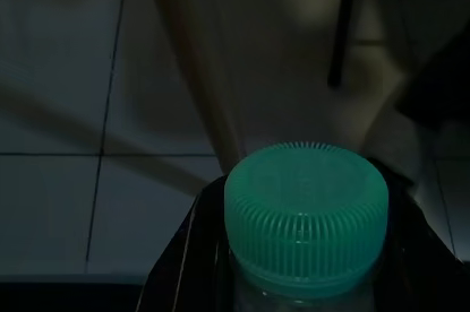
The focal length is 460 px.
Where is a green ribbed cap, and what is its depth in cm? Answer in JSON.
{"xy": [307, 215], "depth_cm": 6.4}
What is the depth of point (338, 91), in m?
0.745
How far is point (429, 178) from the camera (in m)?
0.661
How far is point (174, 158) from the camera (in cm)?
65.7
